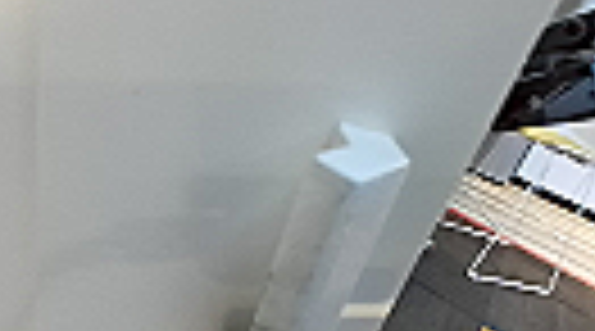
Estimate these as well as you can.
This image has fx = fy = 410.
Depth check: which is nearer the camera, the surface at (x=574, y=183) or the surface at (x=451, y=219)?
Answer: the surface at (x=451, y=219)
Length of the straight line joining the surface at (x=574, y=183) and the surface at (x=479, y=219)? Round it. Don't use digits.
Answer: one hundred fifty-one centimetres
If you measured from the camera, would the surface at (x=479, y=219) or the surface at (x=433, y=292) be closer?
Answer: the surface at (x=433, y=292)
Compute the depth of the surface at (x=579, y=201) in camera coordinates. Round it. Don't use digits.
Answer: three hundred fifty-nine centimetres
